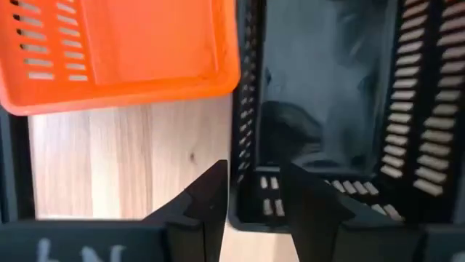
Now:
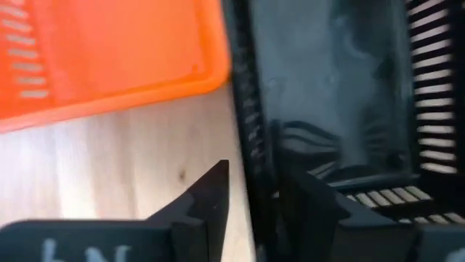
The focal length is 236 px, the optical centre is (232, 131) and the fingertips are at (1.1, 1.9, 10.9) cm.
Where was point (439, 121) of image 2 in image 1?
[399, 134]
